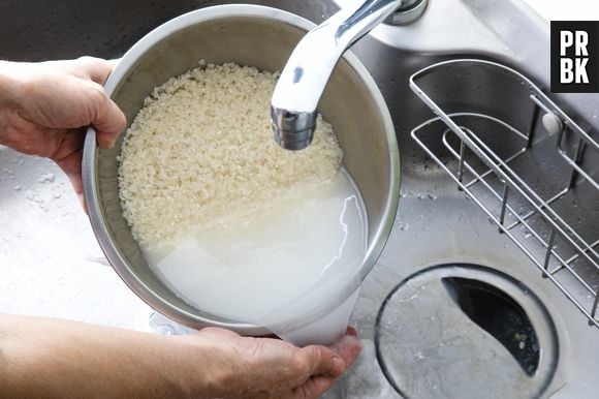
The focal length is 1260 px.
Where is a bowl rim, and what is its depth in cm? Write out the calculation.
Location: (94, 184)
Edges: (113, 265), (351, 54)
Span in the image = √((351 − 113)² + (265 − 54)²) = 318 px
True span ≈ 23.8 cm
Depth = focal length × true span ÷ span in the image = 1260 × 23.8 ÷ 318 = 94.3 cm
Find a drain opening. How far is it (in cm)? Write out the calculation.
Location: (498, 318)
Edges: (446, 277), (539, 359)
Span in the image = √((539 − 446)² + (359 − 277)²) = 124 px
True span ≈ 10.8 cm
Depth = focal length × true span ÷ span in the image = 1260 × 10.8 ÷ 124 = 109.7 cm
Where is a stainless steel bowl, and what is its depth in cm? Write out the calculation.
Location: (265, 55)
Edges: (86, 188), (374, 86)
Span in the image = √((374 − 86)² + (188 − 86)²) = 306 px
True span ≈ 24.0 cm
Depth = focal length × true span ÷ span in the image = 1260 × 24.0 ÷ 306 = 98.8 cm
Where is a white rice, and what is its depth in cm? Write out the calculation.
Location: (212, 155)
Edges: (119, 184), (325, 122)
Span in the image = √((325 − 119)² + (184 − 122)²) = 215 px
True span ≈ 17.1 cm
Depth = focal length × true span ÷ span in the image = 1260 × 17.1 ÷ 215 = 100.2 cm
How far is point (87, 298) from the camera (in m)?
1.147
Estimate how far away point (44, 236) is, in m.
1.186
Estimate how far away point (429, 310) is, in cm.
110.3
